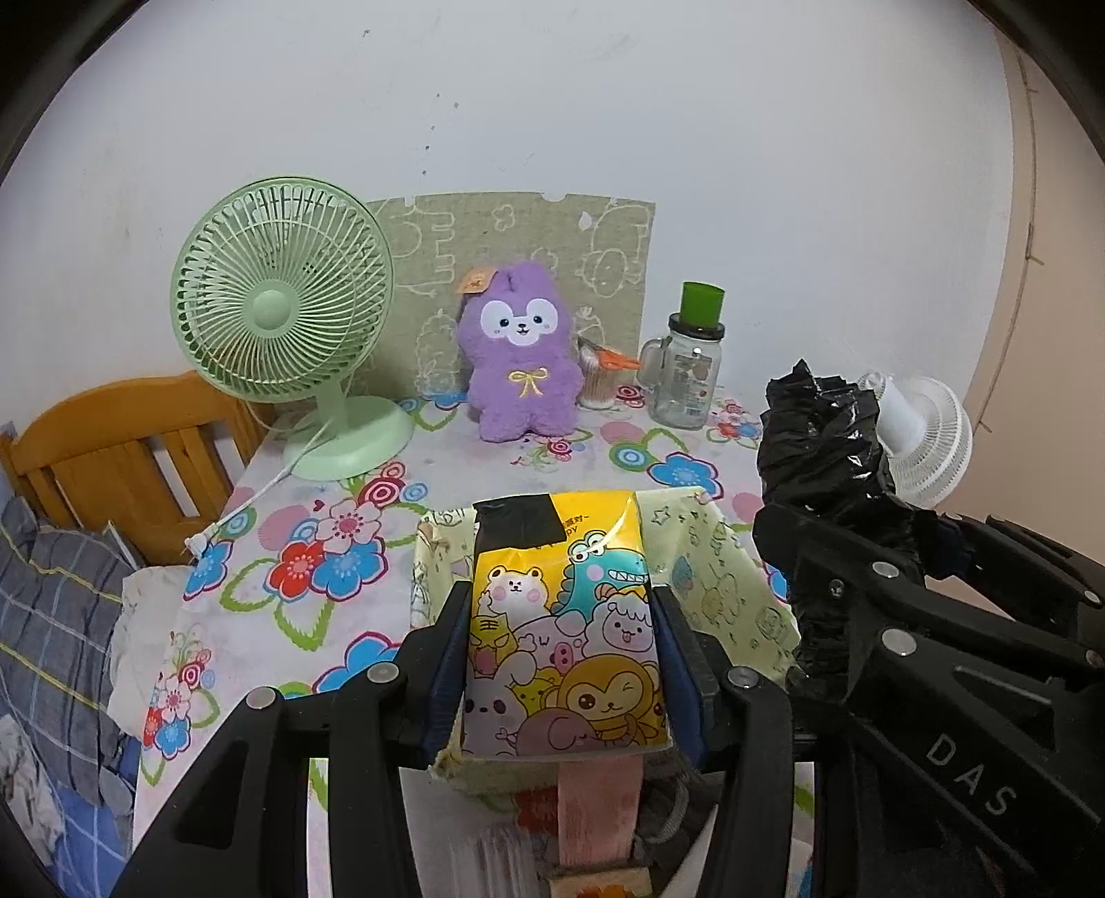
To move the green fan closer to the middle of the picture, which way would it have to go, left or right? right
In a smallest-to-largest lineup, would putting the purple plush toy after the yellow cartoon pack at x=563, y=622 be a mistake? no
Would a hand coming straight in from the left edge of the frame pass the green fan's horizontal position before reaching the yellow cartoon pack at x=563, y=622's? yes
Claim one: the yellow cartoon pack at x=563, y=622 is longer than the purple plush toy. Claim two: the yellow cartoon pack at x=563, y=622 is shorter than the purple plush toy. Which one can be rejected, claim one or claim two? claim one
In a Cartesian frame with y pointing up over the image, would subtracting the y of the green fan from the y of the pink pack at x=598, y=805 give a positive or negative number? negative
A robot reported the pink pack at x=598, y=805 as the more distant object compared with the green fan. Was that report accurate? no
